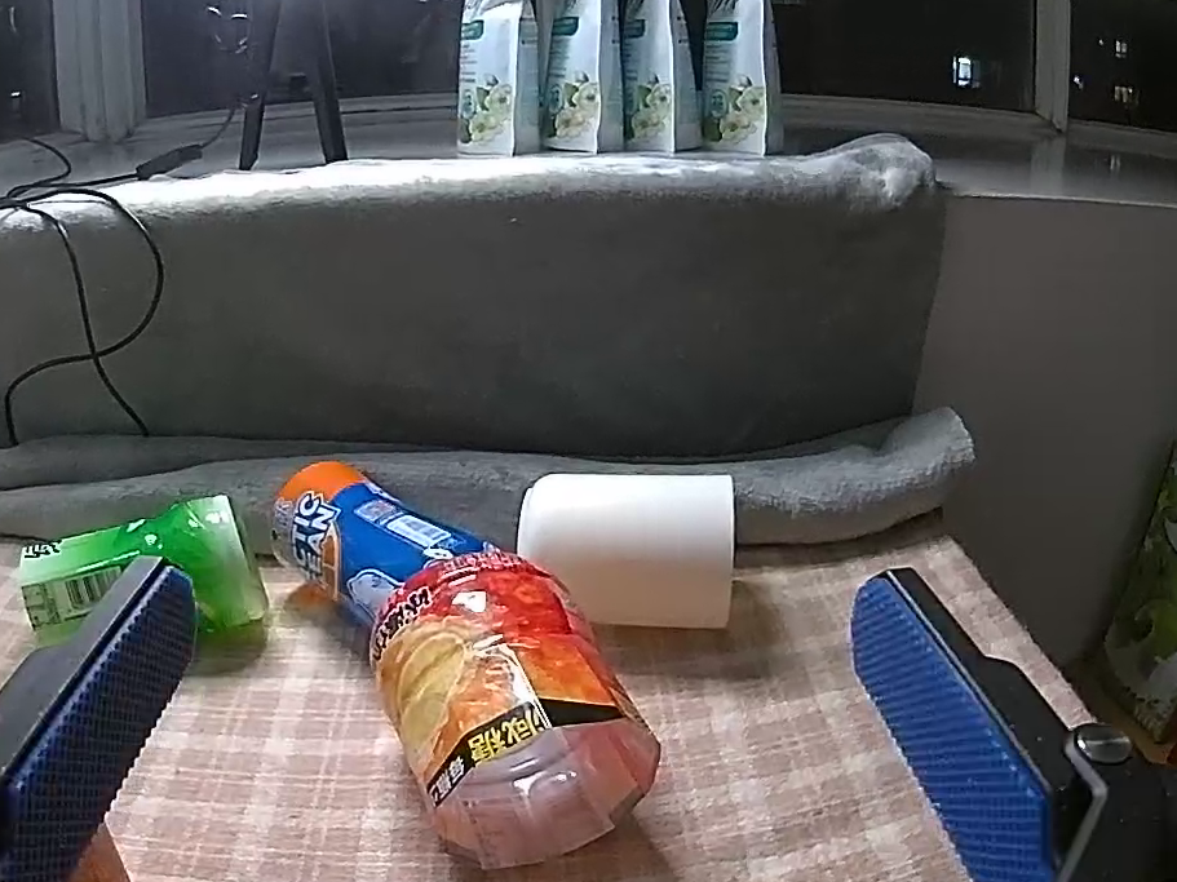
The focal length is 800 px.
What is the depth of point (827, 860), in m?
0.233
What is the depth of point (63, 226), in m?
0.422
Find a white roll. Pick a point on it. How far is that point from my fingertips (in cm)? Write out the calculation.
Where the fingertips would meet: pixel (524, 565), depth ≈ 12.9 cm
White roll: pixel (638, 544), depth ≈ 34.7 cm
Forward = object depth - fingertip depth = 34.7 - 12.9 = 21.8 cm
Right of the fingertips ≈ 5.3 cm
Down from the fingertips ≈ 5.2 cm
Total distance = √(forward² + right² + down²) = √(21.8² + 5.3² + 5.2²) = 23.0 cm
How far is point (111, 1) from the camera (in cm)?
105.7
